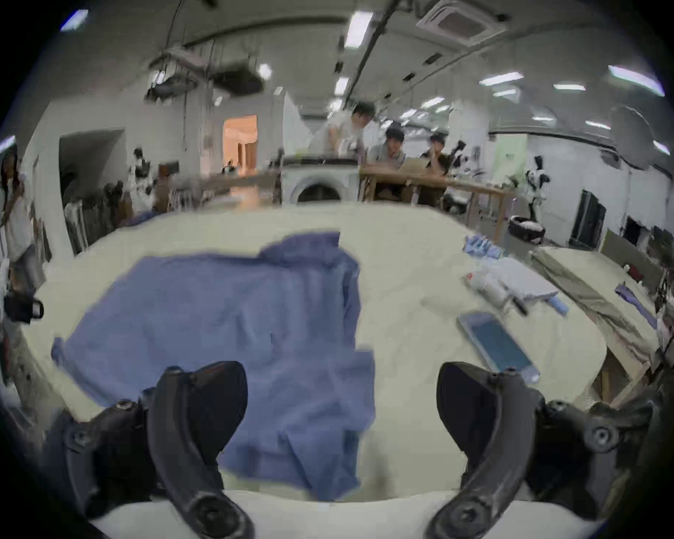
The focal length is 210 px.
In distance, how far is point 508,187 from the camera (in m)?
3.190

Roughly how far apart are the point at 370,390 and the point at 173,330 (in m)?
0.310

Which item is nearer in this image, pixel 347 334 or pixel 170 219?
pixel 347 334

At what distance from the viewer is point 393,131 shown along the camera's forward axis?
1907 millimetres

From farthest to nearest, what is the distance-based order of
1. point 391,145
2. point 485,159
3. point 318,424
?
point 485,159 > point 391,145 > point 318,424

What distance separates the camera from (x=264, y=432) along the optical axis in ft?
0.513

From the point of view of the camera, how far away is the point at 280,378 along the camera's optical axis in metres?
0.207

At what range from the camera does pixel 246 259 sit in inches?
17.64

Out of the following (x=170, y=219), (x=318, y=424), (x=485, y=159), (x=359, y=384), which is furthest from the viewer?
(x=485, y=159)

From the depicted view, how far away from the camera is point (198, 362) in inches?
8.77

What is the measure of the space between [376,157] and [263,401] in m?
2.479

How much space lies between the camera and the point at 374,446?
15.2cm

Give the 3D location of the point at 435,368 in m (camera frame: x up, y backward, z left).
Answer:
(-0.129, -0.230, -0.127)

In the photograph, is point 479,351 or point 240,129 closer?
point 479,351

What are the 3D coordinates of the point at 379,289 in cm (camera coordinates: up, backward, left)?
(-3.8, -38.7, -8.1)

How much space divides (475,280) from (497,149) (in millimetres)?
5755

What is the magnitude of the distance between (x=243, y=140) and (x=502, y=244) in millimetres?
7058

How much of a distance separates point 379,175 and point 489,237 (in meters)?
2.365

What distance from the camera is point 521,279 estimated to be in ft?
1.246

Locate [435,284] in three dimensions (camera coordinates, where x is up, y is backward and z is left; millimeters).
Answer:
(-33, -401, -206)

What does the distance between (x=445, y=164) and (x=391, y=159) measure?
2.144 feet

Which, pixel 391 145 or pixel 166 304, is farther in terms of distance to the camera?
pixel 391 145

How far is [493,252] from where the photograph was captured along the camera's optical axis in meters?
0.567
